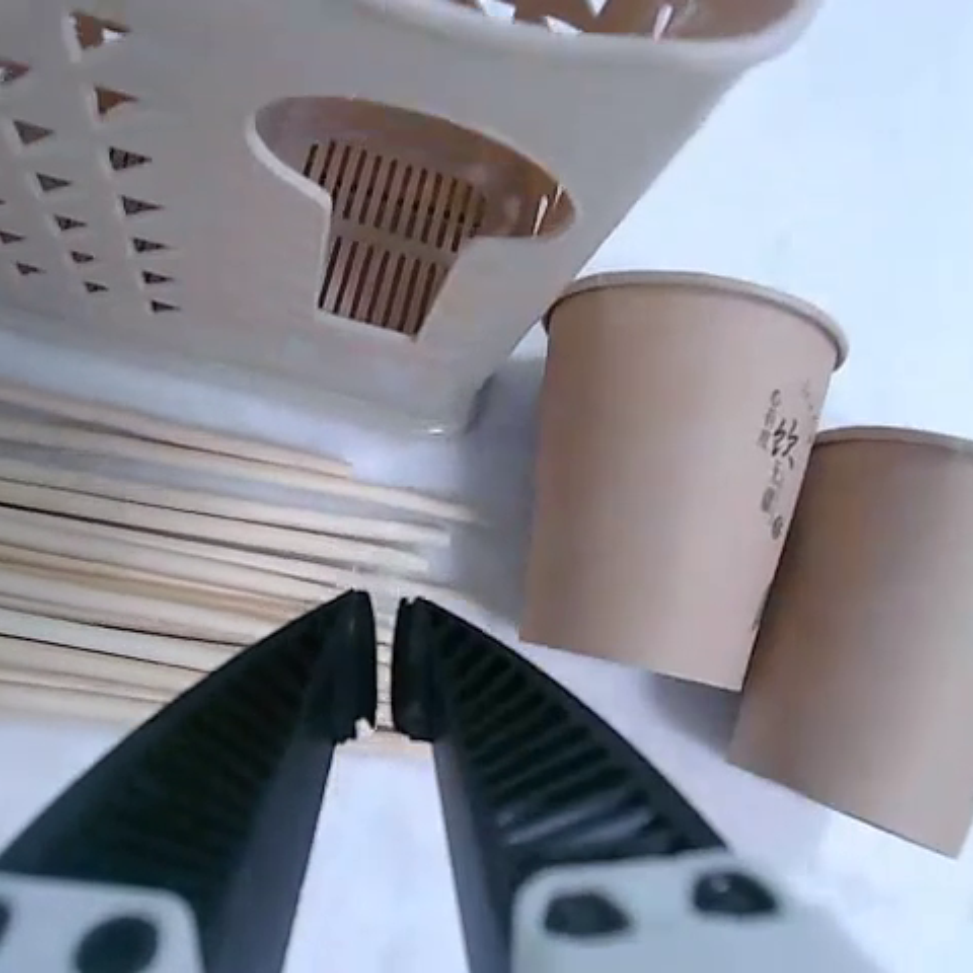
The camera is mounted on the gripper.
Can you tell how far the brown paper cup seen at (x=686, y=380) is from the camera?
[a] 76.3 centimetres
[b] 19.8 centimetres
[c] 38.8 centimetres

b

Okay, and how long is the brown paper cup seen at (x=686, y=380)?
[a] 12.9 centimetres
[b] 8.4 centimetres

b

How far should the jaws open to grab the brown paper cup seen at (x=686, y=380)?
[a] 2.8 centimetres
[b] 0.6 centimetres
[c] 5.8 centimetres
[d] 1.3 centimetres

c

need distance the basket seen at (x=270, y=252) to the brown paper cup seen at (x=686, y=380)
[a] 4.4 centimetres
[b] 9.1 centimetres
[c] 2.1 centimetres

b

